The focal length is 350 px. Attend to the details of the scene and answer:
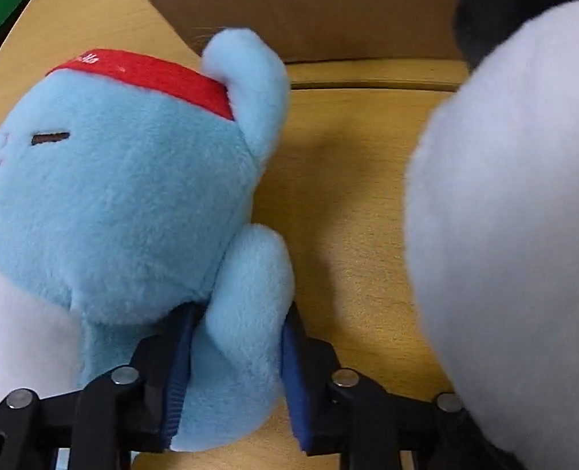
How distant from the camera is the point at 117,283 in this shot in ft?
0.28

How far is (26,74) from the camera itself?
275 mm

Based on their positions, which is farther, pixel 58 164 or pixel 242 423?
pixel 242 423

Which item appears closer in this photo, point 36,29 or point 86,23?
point 86,23

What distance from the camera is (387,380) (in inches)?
4.99

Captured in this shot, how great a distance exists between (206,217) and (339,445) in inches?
2.77

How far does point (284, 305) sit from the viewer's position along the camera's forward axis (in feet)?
0.35

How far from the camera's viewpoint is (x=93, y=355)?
0.09m

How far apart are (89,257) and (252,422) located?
0.239 feet

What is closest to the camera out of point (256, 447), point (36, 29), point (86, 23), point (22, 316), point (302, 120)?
point (22, 316)

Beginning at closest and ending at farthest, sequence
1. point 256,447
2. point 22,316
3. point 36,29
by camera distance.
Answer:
point 22,316
point 256,447
point 36,29

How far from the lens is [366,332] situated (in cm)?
13.4

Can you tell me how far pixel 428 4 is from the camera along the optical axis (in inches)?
4.79

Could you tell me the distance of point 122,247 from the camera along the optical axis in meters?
0.09

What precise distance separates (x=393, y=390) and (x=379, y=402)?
0.06 metres

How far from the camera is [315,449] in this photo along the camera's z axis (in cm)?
6.7

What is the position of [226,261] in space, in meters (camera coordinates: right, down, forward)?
(-0.019, 0.008, 0.106)

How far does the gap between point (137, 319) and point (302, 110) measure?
12.3cm

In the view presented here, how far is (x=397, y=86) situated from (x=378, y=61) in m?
0.02

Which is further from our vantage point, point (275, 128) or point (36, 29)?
point (36, 29)

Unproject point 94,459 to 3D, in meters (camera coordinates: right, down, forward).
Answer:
(-0.033, 0.042, 0.047)

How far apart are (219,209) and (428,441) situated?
0.08 metres

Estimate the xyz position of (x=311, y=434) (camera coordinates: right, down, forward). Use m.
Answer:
(0.006, 0.042, 0.067)
